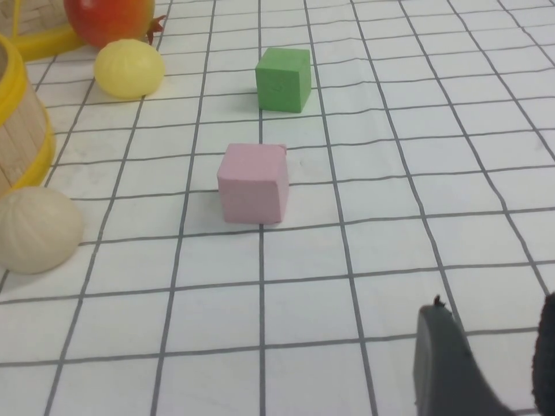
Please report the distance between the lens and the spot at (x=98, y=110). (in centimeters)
42.8 centimeters.
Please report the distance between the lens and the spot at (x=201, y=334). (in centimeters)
25.8 centimeters.
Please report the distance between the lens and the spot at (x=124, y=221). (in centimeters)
32.6 centimeters.
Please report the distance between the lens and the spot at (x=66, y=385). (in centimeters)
24.5 centimeters.
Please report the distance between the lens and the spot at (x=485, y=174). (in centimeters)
32.7 centimeters.
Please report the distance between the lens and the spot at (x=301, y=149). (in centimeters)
36.6 centimeters.
